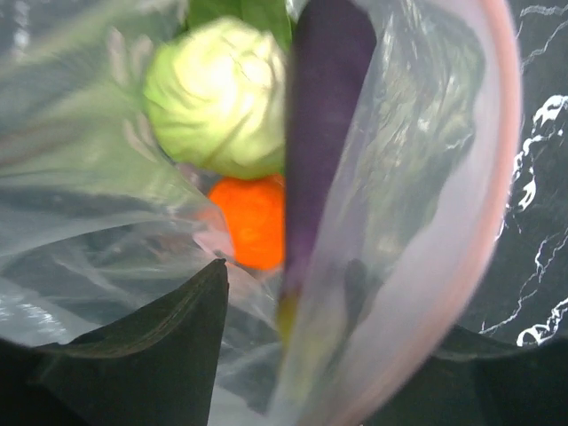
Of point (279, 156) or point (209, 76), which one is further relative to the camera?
point (279, 156)

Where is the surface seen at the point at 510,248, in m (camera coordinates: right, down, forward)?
(0.216, 0.034, 0.361)

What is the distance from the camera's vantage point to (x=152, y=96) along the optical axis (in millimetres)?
208

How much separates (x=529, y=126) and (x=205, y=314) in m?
0.339

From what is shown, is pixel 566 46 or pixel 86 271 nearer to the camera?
pixel 566 46

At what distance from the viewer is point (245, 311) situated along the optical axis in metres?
0.402

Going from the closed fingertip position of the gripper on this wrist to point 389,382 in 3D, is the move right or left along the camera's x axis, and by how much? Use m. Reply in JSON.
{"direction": "right", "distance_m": 0.024}

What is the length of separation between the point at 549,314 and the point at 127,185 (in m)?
0.439

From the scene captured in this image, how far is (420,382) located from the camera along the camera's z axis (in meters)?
0.067

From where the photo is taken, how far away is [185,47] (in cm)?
19.9

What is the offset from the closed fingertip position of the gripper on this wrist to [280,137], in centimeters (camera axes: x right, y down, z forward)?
(-0.3, -6.2, 6.3)

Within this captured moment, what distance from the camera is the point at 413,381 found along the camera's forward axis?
0.071 metres

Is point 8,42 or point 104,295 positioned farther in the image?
point 104,295

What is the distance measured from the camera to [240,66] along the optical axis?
0.198m

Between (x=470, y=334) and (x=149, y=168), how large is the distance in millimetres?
344

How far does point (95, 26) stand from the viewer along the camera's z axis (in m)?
0.342

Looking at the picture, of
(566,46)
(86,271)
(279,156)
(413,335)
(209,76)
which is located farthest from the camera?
(86,271)

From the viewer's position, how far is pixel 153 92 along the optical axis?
0.680 ft

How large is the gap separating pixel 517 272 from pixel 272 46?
317mm

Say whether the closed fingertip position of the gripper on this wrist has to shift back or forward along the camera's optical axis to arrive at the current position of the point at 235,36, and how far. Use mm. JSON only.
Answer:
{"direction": "forward", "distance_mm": 54}

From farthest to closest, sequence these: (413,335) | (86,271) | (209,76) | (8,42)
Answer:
(86,271) → (8,42) → (209,76) → (413,335)

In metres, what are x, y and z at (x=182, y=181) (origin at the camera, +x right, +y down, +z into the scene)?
(-0.098, -0.030, 0.372)

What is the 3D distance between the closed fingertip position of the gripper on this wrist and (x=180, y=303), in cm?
5.7

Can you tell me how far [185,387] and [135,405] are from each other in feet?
0.105

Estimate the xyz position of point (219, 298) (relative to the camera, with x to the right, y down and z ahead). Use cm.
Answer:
(-2.3, 3.0, 13.5)

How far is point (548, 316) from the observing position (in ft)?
1.232

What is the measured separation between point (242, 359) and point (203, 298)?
1.110 feet
